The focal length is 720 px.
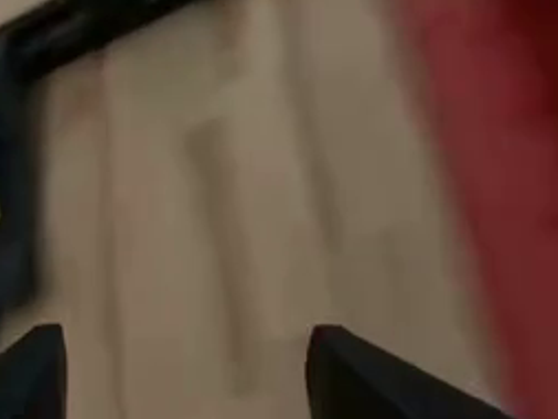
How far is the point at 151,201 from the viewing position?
0.51 metres

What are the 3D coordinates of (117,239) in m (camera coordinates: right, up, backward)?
(-0.114, -0.021, -0.501)

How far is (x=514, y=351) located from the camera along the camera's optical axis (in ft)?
0.55

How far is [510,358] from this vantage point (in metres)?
0.17

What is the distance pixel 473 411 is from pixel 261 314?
34.9 centimetres

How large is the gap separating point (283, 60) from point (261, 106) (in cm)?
4.1

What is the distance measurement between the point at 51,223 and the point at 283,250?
0.20m

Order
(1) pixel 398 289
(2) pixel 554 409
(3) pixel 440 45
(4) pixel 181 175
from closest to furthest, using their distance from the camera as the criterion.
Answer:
(2) pixel 554 409 < (3) pixel 440 45 < (1) pixel 398 289 < (4) pixel 181 175

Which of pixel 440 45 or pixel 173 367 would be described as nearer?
pixel 440 45

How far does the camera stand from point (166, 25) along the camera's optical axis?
0.61m

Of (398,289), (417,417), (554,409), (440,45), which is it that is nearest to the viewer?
(417,417)

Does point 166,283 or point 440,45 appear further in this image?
point 166,283

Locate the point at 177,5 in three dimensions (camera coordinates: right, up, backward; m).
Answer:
(-0.087, 0.172, -0.608)

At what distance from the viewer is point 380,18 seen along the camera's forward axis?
0.52 meters

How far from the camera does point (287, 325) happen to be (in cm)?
42.0

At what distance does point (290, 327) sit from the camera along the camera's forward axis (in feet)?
1.37

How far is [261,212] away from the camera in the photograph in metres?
0.47

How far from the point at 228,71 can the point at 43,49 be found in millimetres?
190

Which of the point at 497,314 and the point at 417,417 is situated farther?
the point at 497,314

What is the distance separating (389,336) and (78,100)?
0.35 m

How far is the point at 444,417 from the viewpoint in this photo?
0.264 ft

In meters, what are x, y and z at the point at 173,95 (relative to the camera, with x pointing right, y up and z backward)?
(-0.083, 0.088, -0.557)

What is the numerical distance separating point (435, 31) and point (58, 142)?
0.42m
